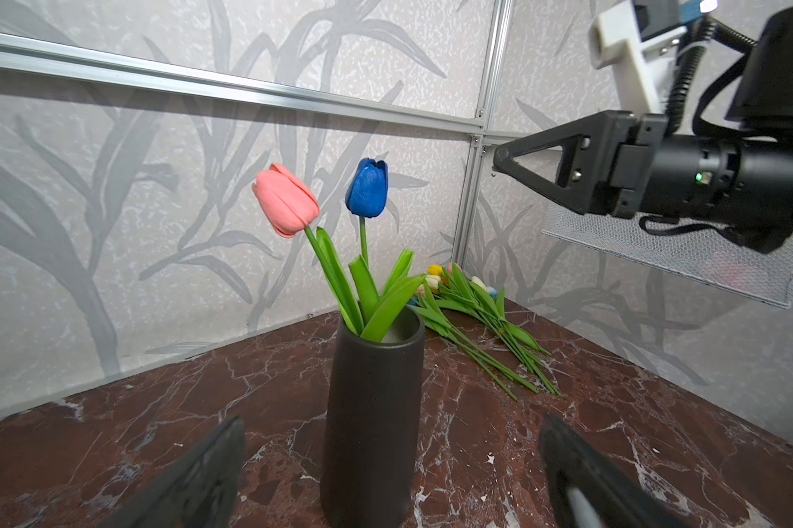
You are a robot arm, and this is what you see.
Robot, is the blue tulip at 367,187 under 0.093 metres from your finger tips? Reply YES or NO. NO.
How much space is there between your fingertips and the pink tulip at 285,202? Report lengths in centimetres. Roughly 15.6 centimetres.
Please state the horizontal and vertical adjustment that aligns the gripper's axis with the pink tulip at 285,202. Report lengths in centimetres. 6.9 centimetres left and 3.3 centimetres up.
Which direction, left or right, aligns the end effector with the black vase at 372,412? Left.
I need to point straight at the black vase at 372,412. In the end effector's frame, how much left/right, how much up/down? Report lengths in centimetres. 1.3 centimetres left and 11.7 centimetres down.
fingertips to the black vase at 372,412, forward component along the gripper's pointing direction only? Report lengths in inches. Roughly 3.9 inches.
